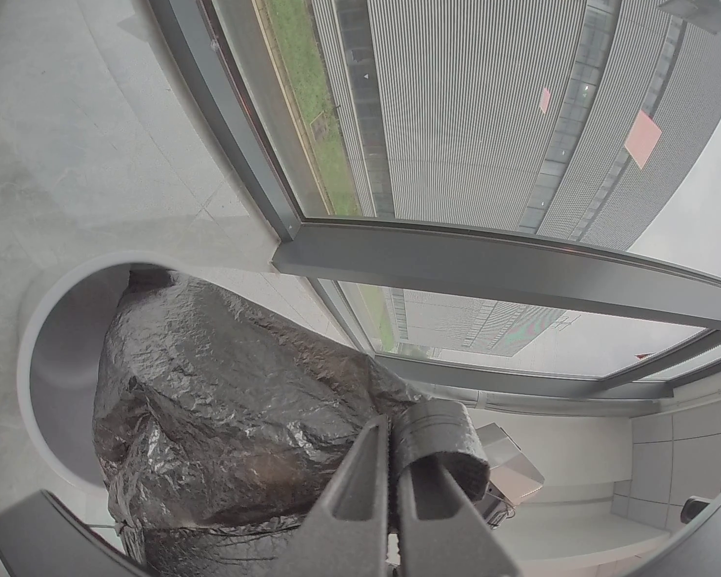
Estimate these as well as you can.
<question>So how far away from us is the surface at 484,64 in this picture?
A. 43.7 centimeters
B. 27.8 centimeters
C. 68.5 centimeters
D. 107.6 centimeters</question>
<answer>B</answer>
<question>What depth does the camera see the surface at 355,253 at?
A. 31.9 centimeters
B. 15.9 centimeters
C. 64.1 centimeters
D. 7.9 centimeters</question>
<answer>C</answer>
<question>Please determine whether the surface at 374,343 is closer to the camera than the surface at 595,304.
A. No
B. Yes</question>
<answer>A</answer>
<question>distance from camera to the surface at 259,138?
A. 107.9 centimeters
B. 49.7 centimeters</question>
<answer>B</answer>
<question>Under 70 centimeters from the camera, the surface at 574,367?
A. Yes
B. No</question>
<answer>B</answer>
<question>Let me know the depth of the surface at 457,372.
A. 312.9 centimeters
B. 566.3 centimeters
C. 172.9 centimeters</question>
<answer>C</answer>
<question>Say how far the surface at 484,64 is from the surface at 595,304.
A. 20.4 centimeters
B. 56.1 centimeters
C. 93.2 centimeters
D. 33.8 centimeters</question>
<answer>B</answer>
